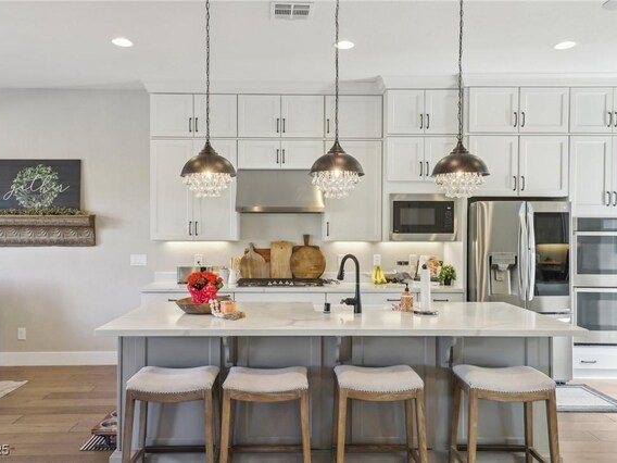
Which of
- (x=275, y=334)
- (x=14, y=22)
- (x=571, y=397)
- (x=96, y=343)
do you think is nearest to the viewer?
(x=275, y=334)

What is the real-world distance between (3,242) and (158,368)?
11.0 ft

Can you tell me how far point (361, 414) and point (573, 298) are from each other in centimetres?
283

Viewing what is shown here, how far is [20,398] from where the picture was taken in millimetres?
3717

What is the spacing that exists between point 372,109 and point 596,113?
84.5 inches

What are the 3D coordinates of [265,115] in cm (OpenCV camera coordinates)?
(-44, -119, 450)

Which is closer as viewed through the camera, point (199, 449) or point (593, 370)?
point (199, 449)

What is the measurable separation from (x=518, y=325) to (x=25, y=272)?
478cm

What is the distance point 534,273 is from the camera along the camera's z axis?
407 cm

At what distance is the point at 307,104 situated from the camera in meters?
4.53

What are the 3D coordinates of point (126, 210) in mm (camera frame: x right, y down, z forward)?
(-2003, -233, 4758)

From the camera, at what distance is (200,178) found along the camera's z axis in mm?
2612

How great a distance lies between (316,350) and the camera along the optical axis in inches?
103

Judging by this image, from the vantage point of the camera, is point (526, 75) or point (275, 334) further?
point (526, 75)

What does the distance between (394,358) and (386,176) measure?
2246 millimetres

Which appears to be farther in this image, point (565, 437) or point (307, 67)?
point (307, 67)

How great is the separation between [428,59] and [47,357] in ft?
16.1

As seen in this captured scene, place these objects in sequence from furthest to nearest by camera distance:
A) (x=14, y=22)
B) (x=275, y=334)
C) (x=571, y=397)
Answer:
1. (x=571, y=397)
2. (x=14, y=22)
3. (x=275, y=334)

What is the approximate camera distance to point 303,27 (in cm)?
327

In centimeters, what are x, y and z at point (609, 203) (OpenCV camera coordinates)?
(290, -27, 431)

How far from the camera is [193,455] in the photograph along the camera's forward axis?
254cm

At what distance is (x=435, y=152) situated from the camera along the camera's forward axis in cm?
441

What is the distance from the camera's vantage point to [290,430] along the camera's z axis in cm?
257
